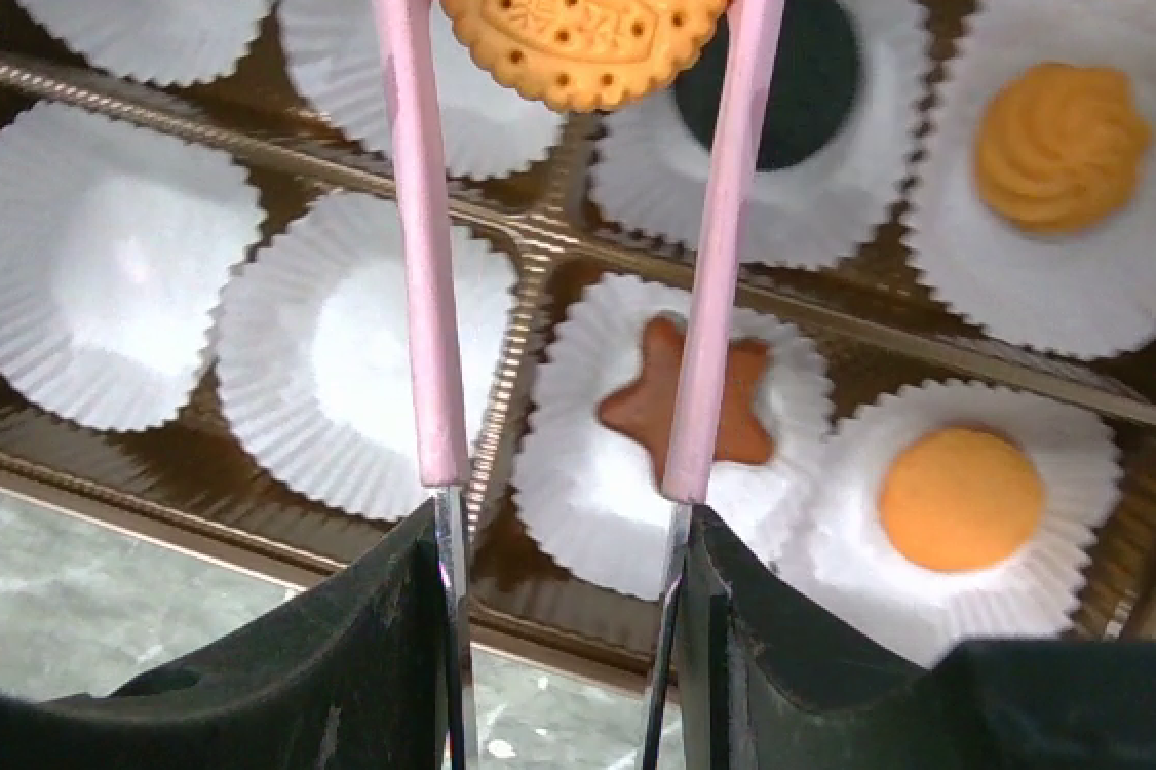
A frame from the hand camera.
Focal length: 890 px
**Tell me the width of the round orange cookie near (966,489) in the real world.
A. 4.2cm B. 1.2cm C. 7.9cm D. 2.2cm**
A

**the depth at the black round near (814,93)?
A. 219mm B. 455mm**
A

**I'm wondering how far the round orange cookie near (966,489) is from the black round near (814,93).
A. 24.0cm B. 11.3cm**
B

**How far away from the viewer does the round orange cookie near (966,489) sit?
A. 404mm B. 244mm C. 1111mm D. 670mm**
B

